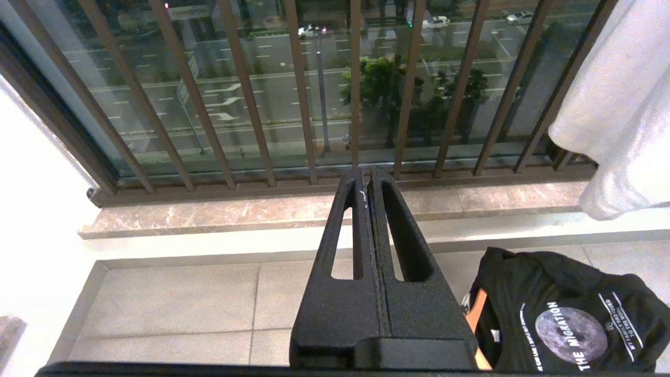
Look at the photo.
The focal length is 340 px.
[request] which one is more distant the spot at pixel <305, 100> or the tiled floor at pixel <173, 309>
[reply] The tiled floor at pixel <173, 309>
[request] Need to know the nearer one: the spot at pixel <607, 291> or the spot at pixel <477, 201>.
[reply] The spot at pixel <607, 291>
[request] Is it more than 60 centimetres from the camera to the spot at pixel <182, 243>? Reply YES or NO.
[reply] YES
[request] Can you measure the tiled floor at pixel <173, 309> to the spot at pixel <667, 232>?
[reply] 171 centimetres
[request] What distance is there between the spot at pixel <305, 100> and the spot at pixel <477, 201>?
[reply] 59 centimetres
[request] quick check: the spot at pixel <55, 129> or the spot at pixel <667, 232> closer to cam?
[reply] The spot at pixel <55, 129>
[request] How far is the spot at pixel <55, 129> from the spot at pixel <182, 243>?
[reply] 49 centimetres
